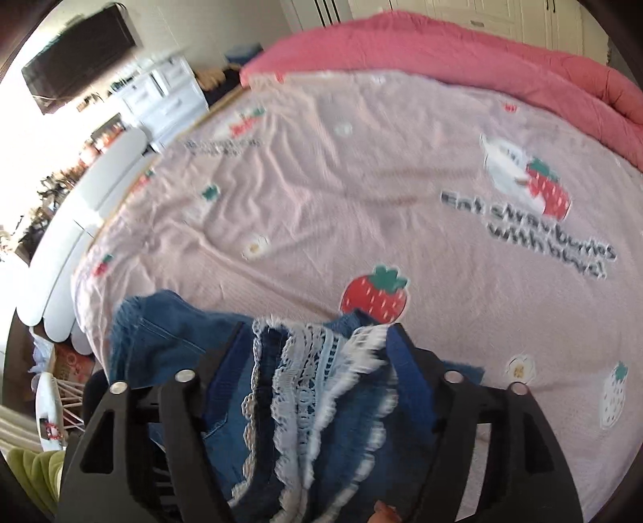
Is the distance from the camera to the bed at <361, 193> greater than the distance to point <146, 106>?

Nope.

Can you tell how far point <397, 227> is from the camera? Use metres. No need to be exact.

0.25m.

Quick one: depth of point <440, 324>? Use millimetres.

188mm.

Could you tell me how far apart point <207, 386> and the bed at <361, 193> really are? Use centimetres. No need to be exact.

26cm.

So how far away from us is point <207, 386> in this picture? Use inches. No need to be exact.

3in.

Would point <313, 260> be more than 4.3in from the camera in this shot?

Yep.

